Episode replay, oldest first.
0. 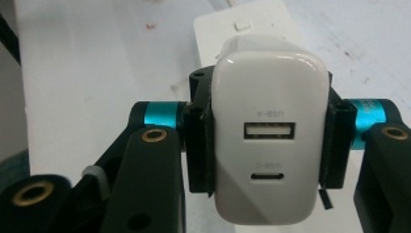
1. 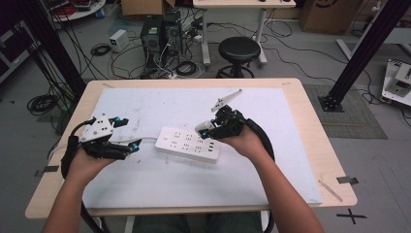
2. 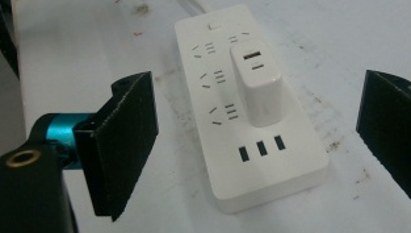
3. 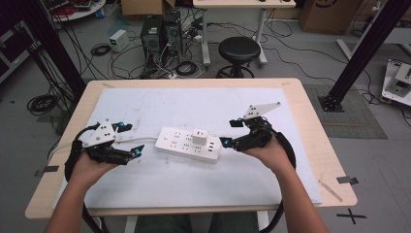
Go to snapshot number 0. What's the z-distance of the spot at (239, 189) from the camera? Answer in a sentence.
The camera is 6.7 centimetres from the spot at (239, 189).
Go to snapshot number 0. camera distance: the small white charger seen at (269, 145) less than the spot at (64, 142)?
Yes.
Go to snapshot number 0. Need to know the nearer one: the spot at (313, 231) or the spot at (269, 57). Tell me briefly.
The spot at (269, 57), by the look of it.
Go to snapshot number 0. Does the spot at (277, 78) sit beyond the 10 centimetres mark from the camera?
No.
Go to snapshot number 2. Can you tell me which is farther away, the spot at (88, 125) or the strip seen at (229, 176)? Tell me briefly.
Looks like the strip seen at (229, 176).
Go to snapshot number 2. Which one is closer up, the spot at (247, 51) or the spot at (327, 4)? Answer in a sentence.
The spot at (247, 51) is nearer.
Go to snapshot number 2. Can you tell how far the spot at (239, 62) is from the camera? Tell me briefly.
Looks like 20.9 centimetres.
